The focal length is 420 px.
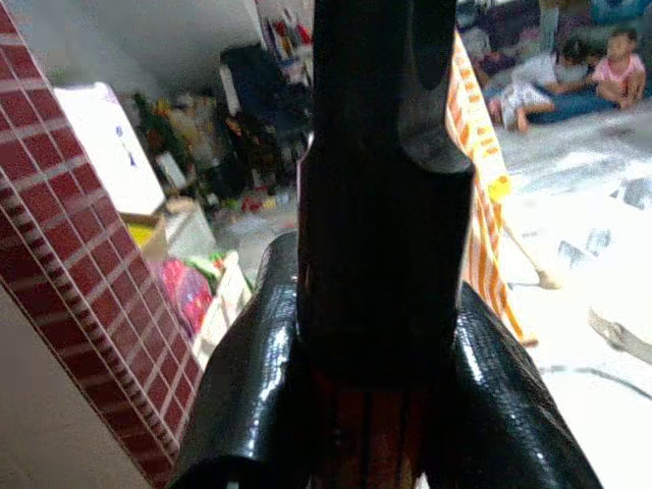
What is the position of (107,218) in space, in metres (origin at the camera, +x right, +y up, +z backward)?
(-0.317, 0.038, -0.590)

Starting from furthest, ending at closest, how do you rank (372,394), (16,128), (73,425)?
(73,425) → (16,128) → (372,394)

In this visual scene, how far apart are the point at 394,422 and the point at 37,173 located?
1.774 feet

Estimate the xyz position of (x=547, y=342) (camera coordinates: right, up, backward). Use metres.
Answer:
(0.564, -0.253, -1.076)

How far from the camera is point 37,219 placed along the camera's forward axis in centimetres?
45.1

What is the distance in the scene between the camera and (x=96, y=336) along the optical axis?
0.50 m

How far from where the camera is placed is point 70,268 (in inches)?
18.99

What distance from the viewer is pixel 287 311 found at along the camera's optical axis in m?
0.07

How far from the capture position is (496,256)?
1.06 meters

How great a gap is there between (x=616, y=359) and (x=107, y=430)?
3.480 ft

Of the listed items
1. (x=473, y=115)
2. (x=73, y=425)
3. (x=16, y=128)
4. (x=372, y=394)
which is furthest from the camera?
(x=473, y=115)

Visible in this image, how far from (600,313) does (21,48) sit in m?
1.30

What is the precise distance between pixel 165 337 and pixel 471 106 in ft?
2.62

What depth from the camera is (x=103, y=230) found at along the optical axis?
570mm

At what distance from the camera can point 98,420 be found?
0.56 metres

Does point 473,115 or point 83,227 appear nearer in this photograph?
point 83,227

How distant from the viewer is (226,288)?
1.06 metres

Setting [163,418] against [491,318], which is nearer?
[491,318]

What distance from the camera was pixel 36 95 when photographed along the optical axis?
505 mm

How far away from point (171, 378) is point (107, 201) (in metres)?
0.28

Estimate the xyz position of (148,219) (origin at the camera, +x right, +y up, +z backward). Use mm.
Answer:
(-488, 69, -1114)

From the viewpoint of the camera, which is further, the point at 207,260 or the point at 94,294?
the point at 207,260
